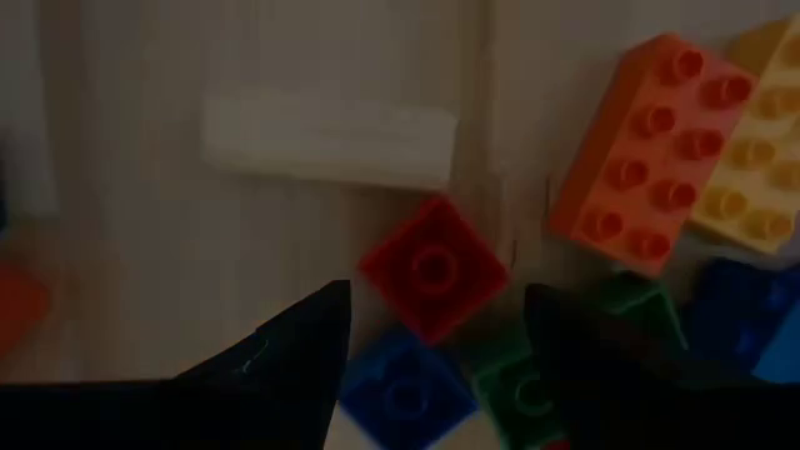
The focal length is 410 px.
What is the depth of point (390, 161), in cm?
11.8
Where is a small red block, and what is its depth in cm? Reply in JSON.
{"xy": [438, 274], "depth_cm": 11.7}
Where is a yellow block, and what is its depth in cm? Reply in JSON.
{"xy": [748, 205], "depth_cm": 12.1}
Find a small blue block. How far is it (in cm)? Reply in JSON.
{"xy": [406, 399], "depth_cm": 12.2}
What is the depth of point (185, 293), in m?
0.14
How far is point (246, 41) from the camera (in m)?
0.12
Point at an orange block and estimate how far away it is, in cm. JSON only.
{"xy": [679, 93], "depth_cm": 11.5}
